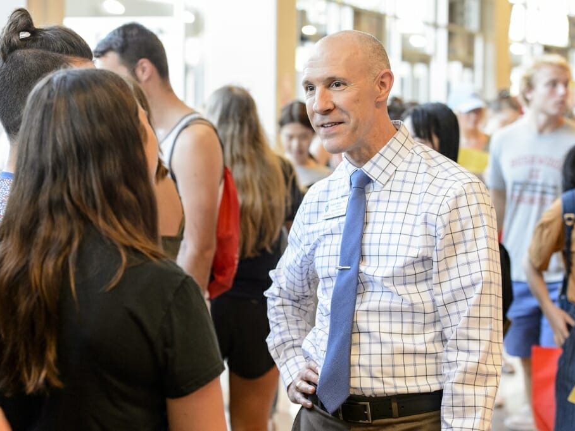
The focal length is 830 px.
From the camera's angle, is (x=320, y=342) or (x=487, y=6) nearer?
(x=320, y=342)

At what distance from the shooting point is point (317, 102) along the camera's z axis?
80.6 inches

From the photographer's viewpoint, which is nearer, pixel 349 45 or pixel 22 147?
pixel 22 147

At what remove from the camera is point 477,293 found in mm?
1884

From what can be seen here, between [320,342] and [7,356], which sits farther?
[320,342]

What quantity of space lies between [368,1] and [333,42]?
41.7ft

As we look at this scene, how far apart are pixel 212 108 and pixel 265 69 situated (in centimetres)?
648

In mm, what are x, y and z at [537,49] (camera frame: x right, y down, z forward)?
(5611, -3741, 18722)

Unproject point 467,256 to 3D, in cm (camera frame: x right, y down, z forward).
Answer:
(41, 9, 190)

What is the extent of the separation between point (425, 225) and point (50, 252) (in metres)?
0.90

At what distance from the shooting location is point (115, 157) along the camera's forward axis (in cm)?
147

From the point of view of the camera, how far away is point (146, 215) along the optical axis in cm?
151

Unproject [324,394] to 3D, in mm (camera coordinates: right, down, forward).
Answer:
(89, 433, 2008)

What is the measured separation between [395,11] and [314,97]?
13.5 meters

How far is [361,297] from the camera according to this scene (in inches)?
78.9

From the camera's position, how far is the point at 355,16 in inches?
547

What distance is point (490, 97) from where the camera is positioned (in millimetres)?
17573

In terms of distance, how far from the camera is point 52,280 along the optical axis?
1407 mm

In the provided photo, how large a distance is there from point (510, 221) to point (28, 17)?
3.27 metres

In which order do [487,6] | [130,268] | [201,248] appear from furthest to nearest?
[487,6], [201,248], [130,268]

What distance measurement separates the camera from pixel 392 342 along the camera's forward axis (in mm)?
1949

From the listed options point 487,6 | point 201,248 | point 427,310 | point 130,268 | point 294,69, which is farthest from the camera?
point 487,6

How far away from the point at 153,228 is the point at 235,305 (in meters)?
1.97
